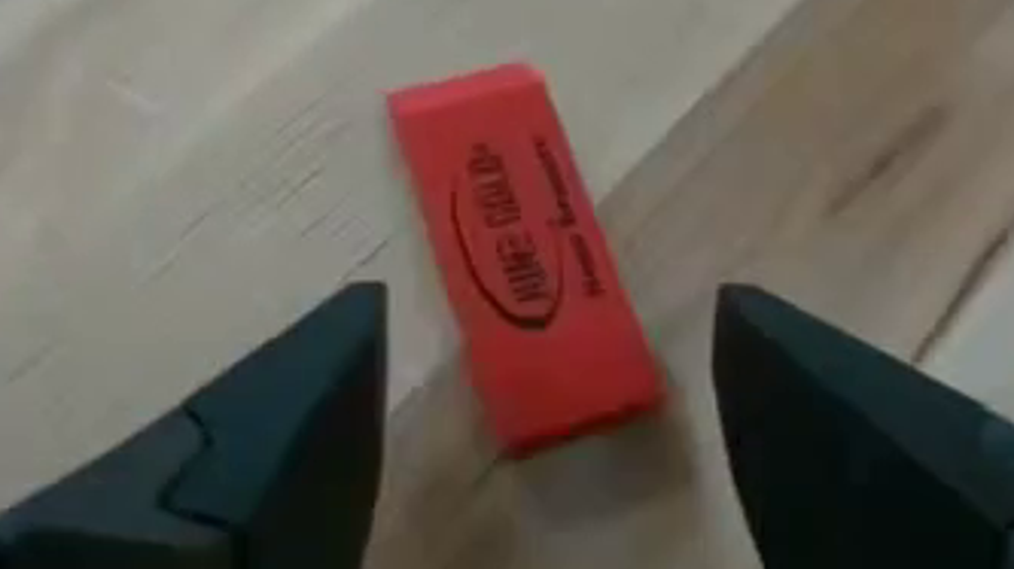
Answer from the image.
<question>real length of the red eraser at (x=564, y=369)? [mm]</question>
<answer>Maybe 50 millimeters.</answer>
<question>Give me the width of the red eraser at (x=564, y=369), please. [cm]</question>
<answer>That'd be about 2.1 centimeters.</answer>
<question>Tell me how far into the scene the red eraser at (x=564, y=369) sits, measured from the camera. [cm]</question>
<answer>Somewhere near 12.0 centimeters.</answer>
